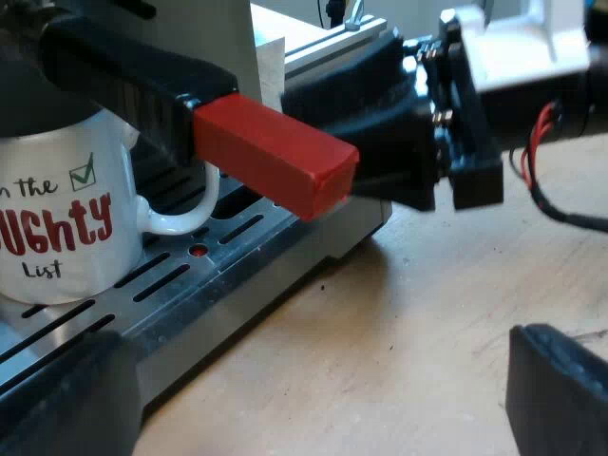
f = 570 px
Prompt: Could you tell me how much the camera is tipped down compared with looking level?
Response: ~38°

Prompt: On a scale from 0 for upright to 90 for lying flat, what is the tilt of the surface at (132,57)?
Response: ~86°

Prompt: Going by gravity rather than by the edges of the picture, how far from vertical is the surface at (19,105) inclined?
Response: ~46°

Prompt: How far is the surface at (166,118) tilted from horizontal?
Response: ~83°

